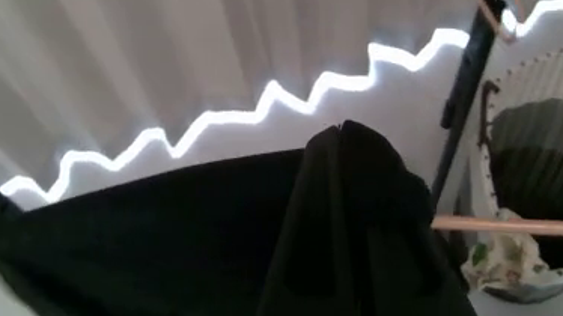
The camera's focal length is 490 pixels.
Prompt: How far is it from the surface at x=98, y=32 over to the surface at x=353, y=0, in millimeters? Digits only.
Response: 624

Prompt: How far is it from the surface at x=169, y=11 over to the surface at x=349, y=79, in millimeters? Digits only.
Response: 603

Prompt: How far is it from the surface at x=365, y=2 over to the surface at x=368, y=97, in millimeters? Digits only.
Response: 313

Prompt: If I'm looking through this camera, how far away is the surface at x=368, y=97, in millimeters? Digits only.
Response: 1491

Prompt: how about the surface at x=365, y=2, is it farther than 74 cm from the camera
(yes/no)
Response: Yes.

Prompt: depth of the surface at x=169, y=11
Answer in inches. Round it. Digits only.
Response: 44

